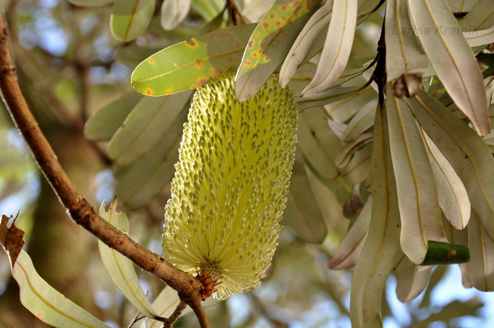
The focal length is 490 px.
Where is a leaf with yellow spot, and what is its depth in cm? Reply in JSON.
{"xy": [192, 61], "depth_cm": 28.2}
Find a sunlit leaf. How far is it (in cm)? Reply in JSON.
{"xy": [413, 182], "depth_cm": 25.9}
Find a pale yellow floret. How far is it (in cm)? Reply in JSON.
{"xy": [232, 182], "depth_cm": 27.1}
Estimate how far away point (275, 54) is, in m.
0.256
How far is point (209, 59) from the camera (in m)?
0.287
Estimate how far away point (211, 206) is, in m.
0.268
